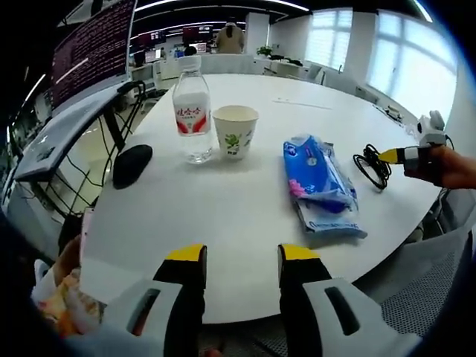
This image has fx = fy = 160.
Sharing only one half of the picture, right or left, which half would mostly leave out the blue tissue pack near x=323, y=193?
left
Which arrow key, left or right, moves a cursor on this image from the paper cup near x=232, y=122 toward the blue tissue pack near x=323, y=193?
right
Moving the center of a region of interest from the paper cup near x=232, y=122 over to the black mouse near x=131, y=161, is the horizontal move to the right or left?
left
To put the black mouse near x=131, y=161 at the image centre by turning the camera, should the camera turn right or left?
left
